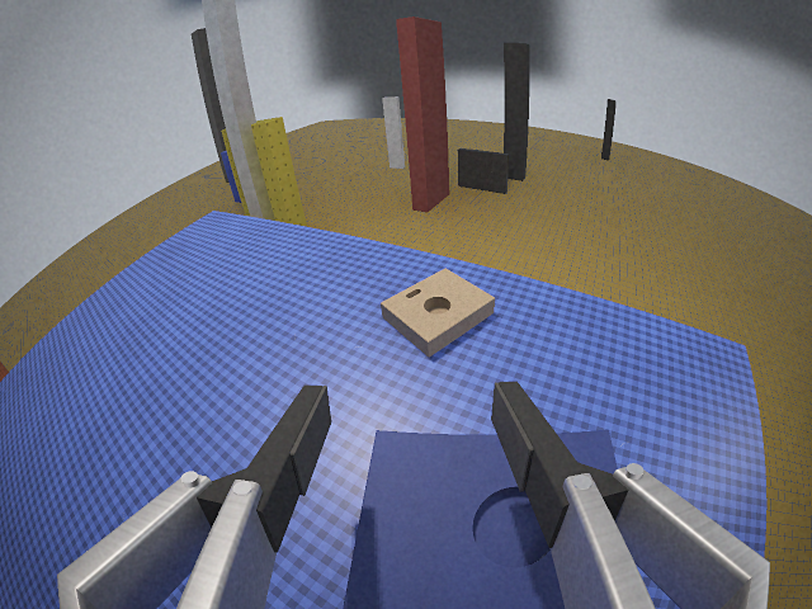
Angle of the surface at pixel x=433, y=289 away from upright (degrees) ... 89
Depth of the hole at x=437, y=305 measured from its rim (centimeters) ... 0.9
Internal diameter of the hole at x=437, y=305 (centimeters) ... 1.9
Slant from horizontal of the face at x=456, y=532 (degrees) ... 0
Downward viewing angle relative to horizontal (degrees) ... 40
